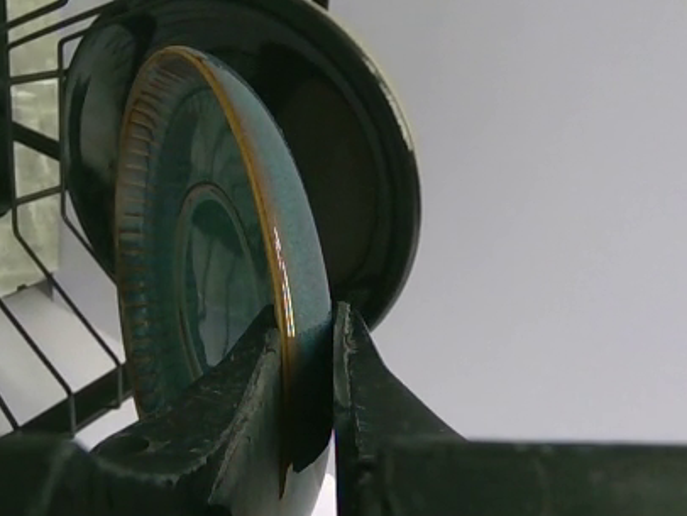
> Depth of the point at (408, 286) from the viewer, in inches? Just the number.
16
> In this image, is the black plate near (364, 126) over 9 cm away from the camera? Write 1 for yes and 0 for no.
1
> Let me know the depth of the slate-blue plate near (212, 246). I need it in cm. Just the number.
20
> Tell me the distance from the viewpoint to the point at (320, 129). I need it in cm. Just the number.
22
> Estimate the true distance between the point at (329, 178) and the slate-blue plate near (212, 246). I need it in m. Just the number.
0.05
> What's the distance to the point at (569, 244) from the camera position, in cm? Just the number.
34
